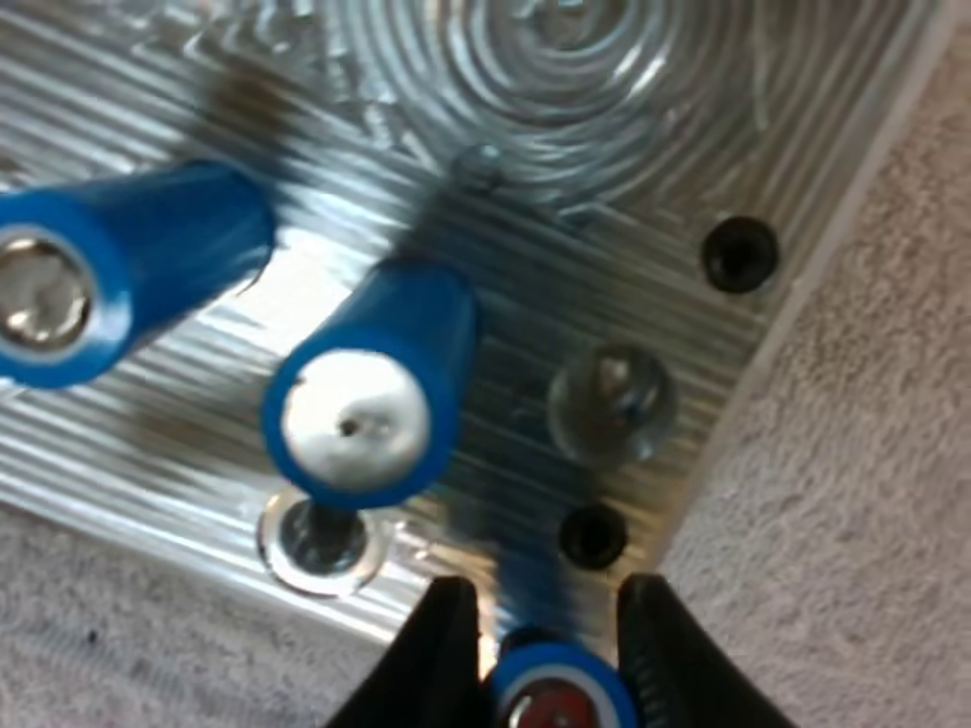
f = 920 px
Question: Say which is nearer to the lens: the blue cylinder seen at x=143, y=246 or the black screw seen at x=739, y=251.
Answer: the blue cylinder

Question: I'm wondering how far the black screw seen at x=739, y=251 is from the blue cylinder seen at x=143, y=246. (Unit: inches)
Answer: approx. 3 inches

